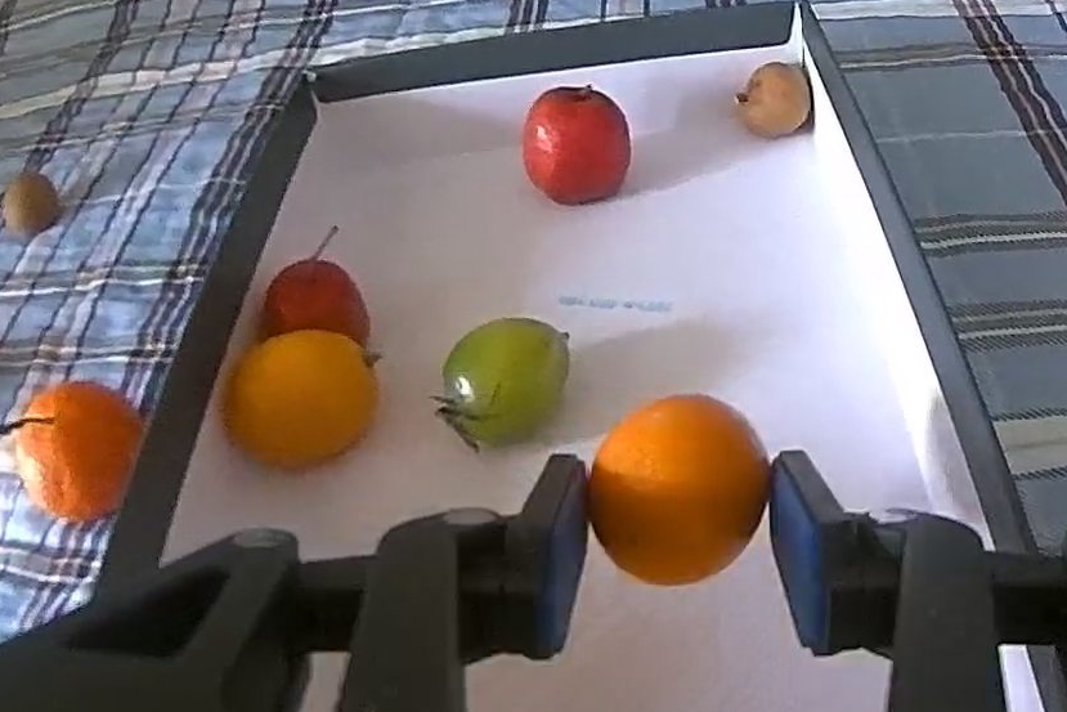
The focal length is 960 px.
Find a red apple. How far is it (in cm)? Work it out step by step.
Location: (577, 144)
Endpoints: (576, 86), (576, 205)
Span in the image = 205 - 86 = 119 px
Real span ≈ 3.5 cm
Depth = focal length * real span / span in the image = 960 * 3.5 / 119 = 28.2 cm
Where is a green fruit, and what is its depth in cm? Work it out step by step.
Location: (506, 380)
Endpoints: (503, 318), (503, 447)
Span in the image = 447 - 318 = 129 px
Real span ≈ 3.0 cm
Depth = focal length * real span / span in the image = 960 * 3.0 / 129 = 22.3 cm
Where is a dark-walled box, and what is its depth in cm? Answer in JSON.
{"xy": [243, 276], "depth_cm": 24.4}
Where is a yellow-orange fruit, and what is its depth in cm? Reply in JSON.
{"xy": [300, 399], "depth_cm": 21.3}
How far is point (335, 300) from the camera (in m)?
0.238
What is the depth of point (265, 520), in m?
0.211
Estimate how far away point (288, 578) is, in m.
0.079
